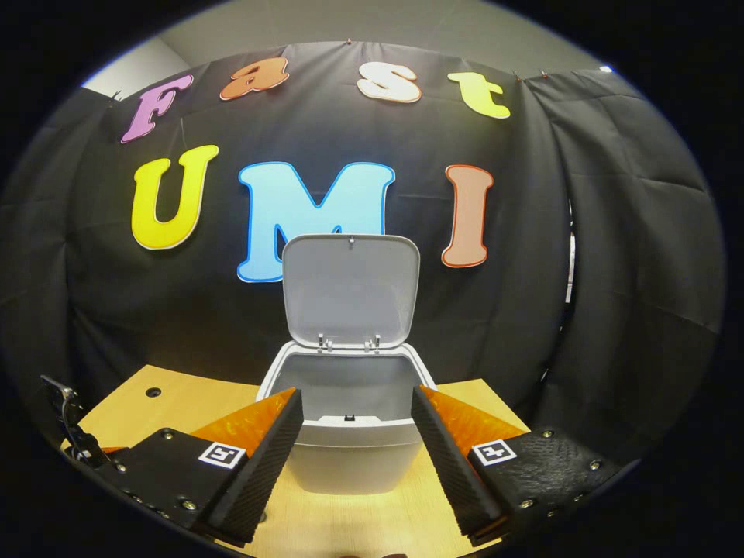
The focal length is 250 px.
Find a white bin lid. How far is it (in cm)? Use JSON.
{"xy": [351, 272], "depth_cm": 32.8}
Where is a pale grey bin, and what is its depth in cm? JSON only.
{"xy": [355, 370], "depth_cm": 38.3}
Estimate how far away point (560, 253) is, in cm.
53.7
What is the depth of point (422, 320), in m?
0.58
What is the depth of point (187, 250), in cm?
49.1
